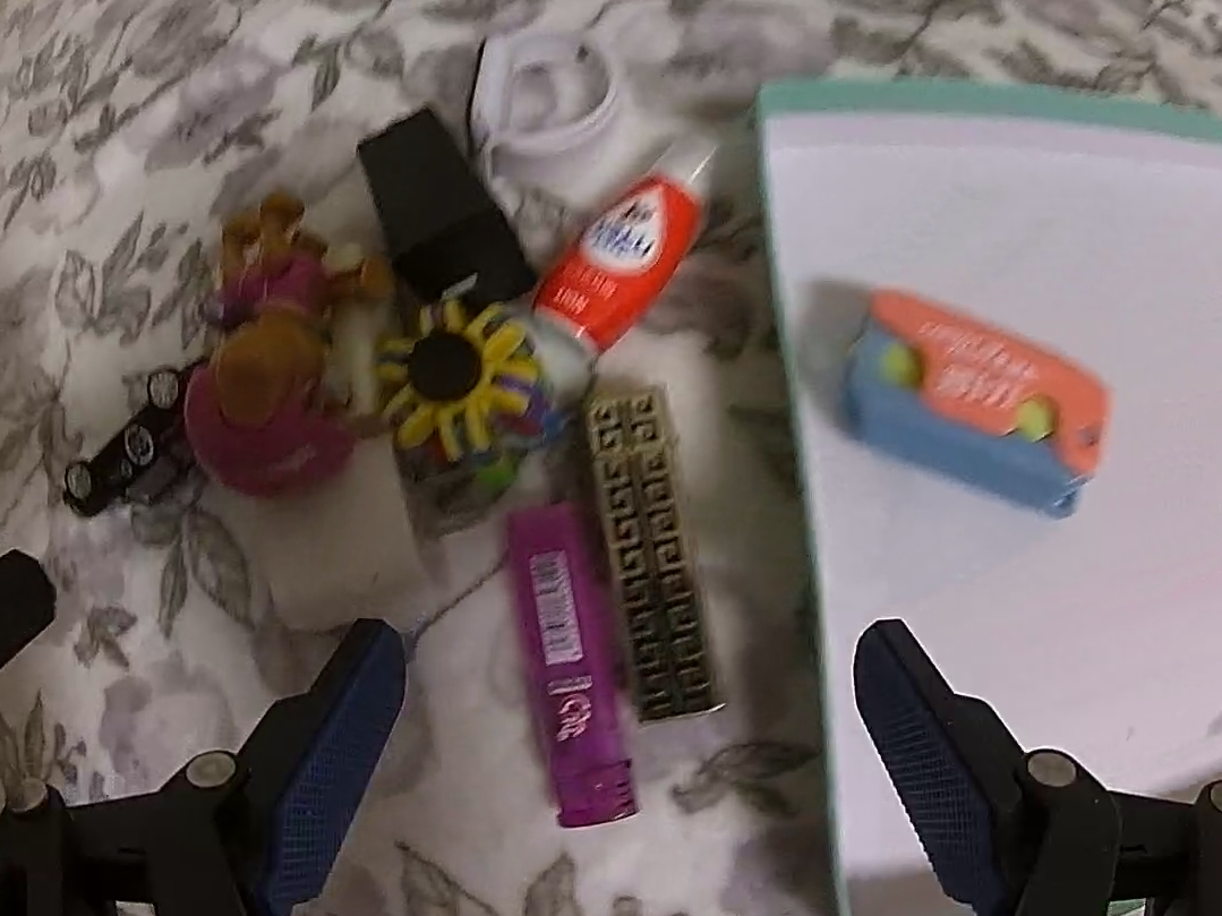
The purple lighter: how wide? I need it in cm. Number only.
2.1
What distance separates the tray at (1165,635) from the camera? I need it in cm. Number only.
14.9
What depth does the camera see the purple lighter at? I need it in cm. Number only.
16.2
